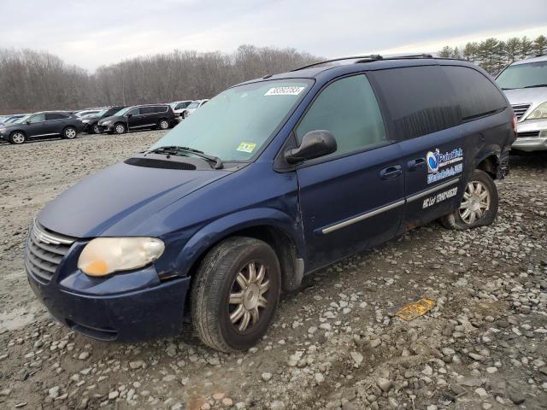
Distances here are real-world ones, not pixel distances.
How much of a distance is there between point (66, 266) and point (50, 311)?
1.26 feet

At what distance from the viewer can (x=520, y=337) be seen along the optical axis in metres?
2.66

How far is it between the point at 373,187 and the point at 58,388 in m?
2.54

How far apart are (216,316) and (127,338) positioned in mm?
509

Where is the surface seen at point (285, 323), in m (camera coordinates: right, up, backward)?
(0.09, -0.87, -2.98)

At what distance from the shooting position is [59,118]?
2162 centimetres

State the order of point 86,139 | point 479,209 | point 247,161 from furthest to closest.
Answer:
point 86,139 > point 479,209 > point 247,161

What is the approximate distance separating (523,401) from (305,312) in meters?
1.45

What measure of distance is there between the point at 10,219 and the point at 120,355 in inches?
175

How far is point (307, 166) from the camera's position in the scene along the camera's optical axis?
2840 millimetres

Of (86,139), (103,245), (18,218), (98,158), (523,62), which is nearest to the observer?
(103,245)

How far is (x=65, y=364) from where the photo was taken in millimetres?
2676

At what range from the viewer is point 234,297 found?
2.54 metres

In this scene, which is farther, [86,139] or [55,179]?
[86,139]

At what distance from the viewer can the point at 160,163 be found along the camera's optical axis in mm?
3018

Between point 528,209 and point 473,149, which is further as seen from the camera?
point 528,209

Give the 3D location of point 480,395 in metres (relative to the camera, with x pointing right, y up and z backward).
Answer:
(1.12, -1.04, -2.20)

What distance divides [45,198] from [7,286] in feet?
12.9

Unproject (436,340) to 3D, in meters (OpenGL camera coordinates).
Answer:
(1.07, -0.89, -2.68)

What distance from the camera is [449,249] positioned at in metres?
4.04

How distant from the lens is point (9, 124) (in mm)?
20328

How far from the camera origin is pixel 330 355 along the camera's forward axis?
2.60 metres
